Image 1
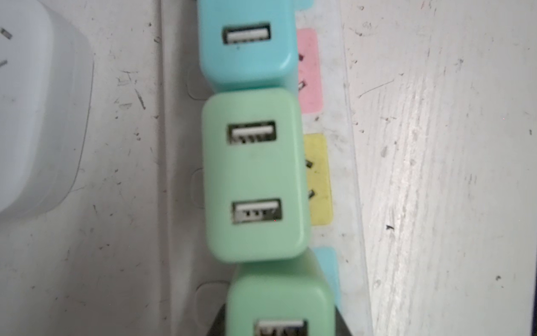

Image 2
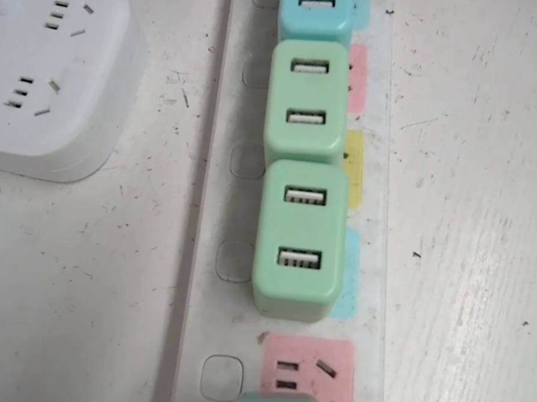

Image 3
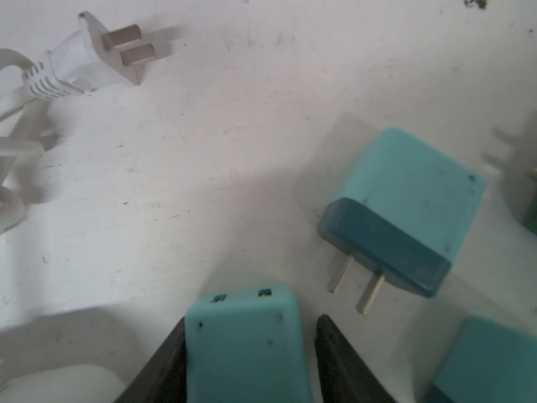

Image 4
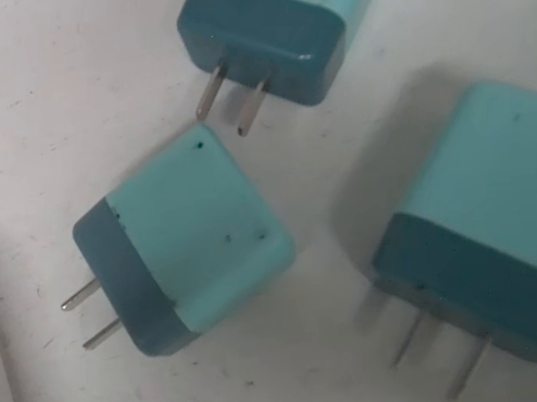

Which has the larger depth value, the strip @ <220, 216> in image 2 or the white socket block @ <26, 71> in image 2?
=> The white socket block is the more distant one.
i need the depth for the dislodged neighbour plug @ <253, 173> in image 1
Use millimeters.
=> Close to 70 millimetres.
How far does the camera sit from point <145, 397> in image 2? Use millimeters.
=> About 174 millimetres.
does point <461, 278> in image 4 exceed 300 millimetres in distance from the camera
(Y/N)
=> N
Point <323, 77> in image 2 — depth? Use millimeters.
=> Its depth is about 135 millimetres.
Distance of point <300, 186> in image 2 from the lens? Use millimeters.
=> 122 millimetres.
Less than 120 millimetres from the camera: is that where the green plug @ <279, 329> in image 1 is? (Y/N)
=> Y
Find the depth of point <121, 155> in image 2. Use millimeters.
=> Its depth is about 217 millimetres.
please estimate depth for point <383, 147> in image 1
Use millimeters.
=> 143 millimetres, roughly.
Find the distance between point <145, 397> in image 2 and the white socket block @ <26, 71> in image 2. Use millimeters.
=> I'd say 152 millimetres.
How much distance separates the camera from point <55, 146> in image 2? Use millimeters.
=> The depth is 185 millimetres.
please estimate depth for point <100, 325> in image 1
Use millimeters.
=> That's 148 millimetres.
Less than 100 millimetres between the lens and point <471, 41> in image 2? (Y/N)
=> N
